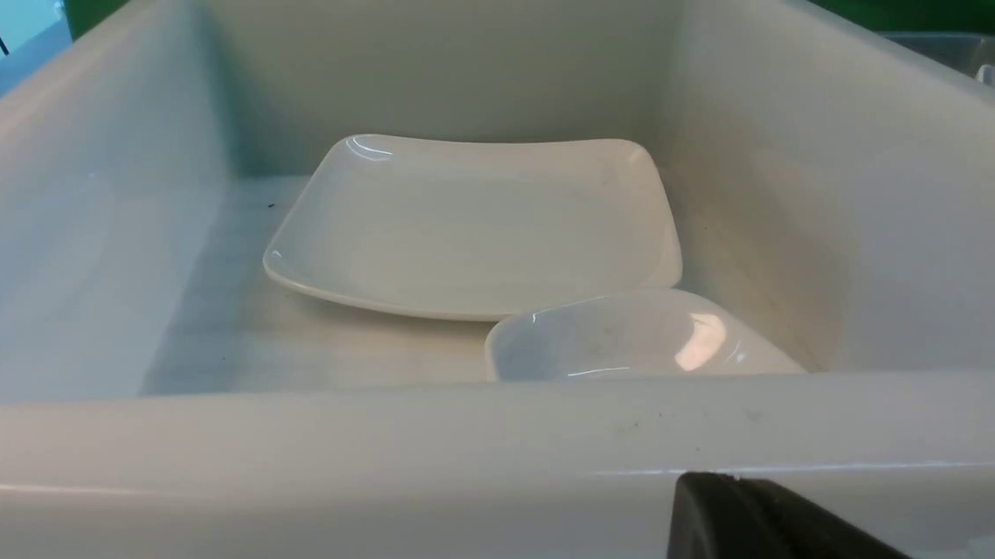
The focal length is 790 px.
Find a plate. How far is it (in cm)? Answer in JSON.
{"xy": [480, 224], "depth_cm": 51.0}
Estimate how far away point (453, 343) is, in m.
0.401
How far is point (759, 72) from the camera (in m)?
0.459
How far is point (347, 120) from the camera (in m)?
0.583
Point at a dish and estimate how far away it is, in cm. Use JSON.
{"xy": [629, 335], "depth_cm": 36.9}
